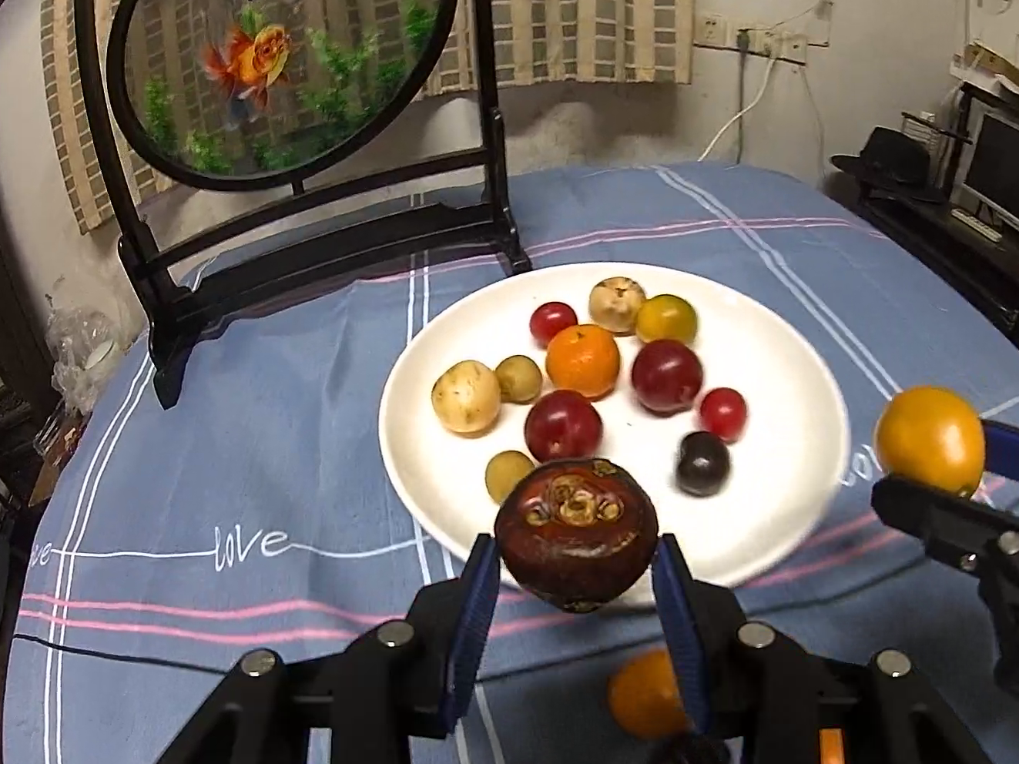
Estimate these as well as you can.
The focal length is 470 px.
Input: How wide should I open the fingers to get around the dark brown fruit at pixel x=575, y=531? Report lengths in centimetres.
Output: 3.8 centimetres
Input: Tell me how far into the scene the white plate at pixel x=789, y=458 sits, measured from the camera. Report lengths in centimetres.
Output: 23.6 centimetres
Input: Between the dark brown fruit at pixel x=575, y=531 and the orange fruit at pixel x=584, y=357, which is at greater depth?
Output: The orange fruit
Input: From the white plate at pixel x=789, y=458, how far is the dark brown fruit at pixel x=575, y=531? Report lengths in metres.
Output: 0.173 metres
